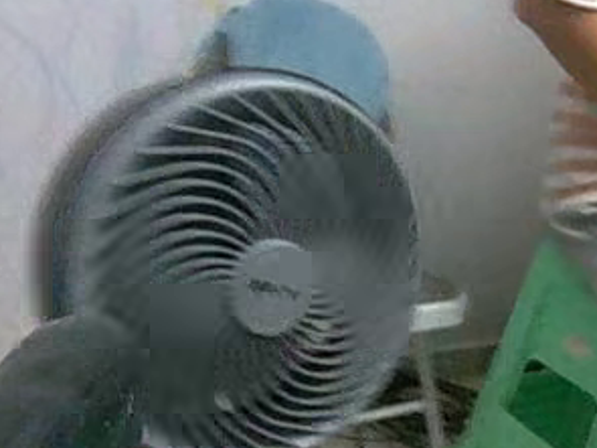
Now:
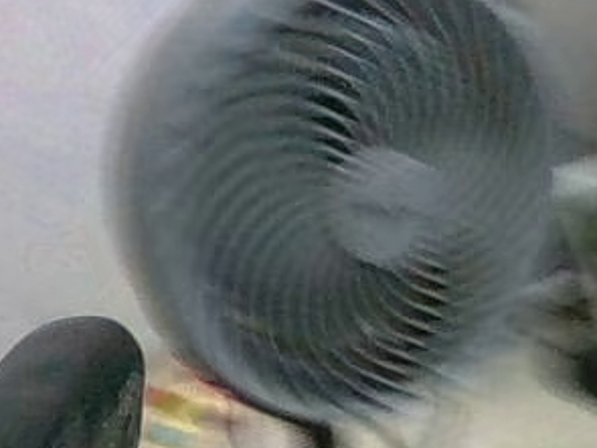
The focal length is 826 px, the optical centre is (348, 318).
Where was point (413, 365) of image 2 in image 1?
[275, 436]
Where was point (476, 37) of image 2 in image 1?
[373, 169]
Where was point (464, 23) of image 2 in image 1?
[365, 156]
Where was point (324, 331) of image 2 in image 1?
[203, 390]
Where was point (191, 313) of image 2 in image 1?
hidden
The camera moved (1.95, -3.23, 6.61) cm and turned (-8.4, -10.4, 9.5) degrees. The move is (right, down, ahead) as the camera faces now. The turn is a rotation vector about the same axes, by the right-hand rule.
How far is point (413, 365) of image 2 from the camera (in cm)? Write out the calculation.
In image 1: (275, 436)
Lens distortion: small
Corrected for the turn = (275, 436) rotated by (8.4, 10.4, -9.5) degrees = (435, 312)
Disparity in y = 312 - 365 = -53 px
Pixels from centre = 312 - 318 = -6 px
Depth = (focal length · move down - pixels from centre · move ahead) / disparity = (826 · (-3.23) - (-6) · 6.61) / (-53) = (-2667.98 - (-39.66)) / (-53) = -2628.32 / (-53) = 49.6 cm
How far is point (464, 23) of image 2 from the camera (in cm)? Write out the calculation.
In image 1: (365, 156)
Lens distortion: small
Corrected for the turn = (365, 156) rotated by (8.4, 10.4, -9.5) degrees = (481, 8)
Disparity in x = 481 - 464 = 17 px
Pixels from centre = 481 - 348 = 133 px
Depth = (focal length · move right - pixels from centre · move ahead) / disparity = (826 · 1.95 - 133 · 6.61) / 17 = (1610.7 - 879.13) / 17 = 731.57 / 17 = 43.0 cm
